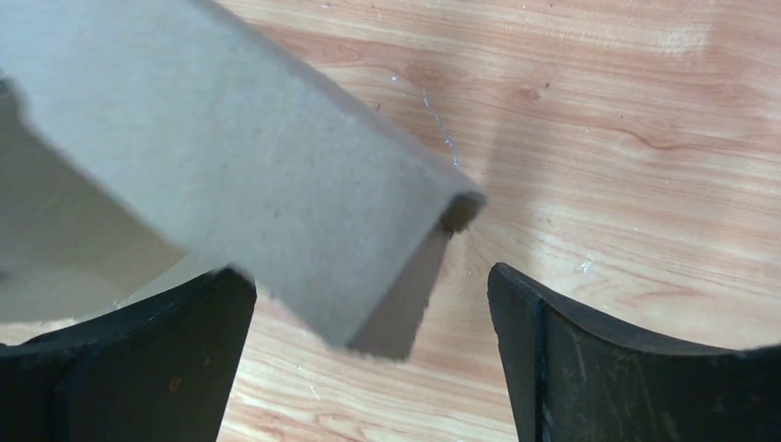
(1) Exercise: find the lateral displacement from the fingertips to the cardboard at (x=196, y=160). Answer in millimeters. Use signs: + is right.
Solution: -19
